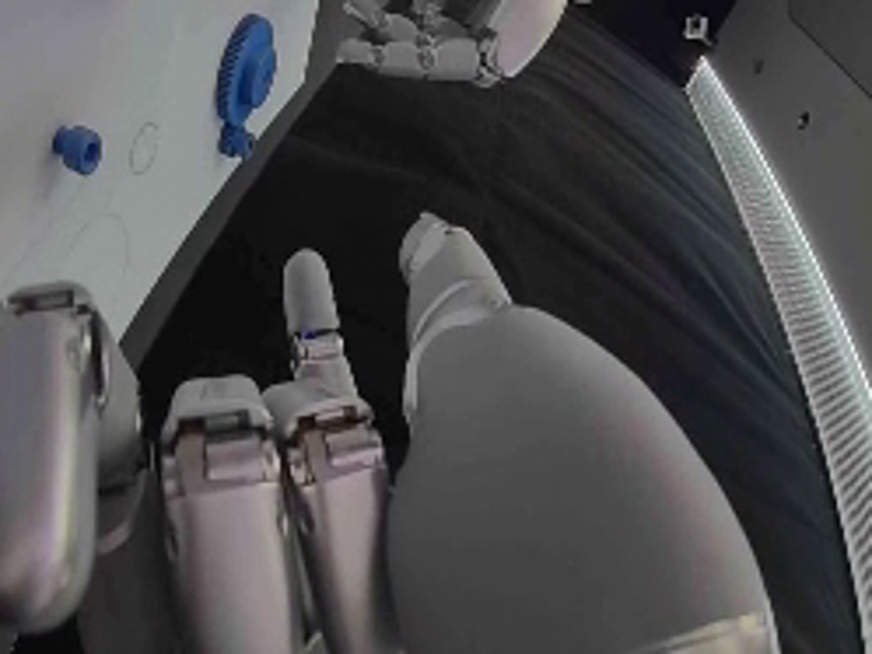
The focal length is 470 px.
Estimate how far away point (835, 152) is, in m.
1.805
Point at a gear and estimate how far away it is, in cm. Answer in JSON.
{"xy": [246, 71], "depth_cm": 27.4}
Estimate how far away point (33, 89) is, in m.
0.111
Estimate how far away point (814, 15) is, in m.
2.096
